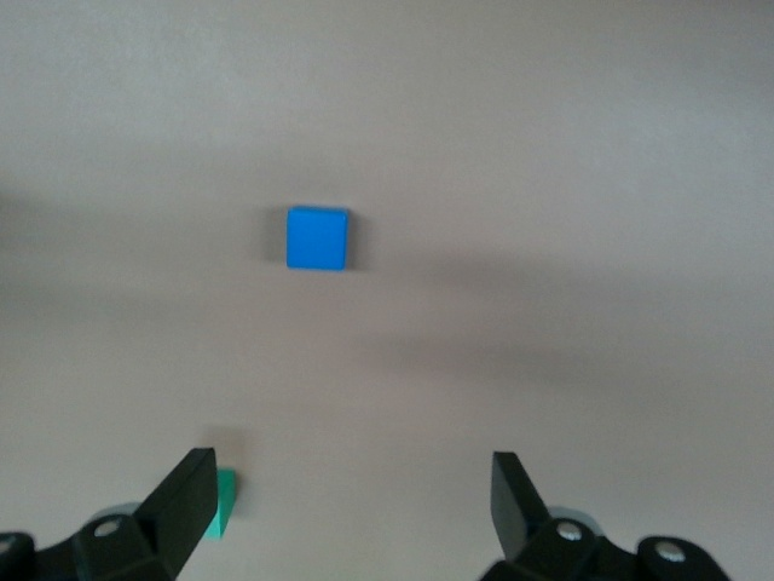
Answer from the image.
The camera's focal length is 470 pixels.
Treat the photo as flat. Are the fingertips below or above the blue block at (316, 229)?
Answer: below
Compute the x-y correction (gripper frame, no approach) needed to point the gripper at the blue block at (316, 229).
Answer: left by 0.049 m, up by 0.085 m
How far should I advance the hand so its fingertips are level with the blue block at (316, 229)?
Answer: 0.241 m
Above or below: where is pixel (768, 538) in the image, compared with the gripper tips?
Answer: below
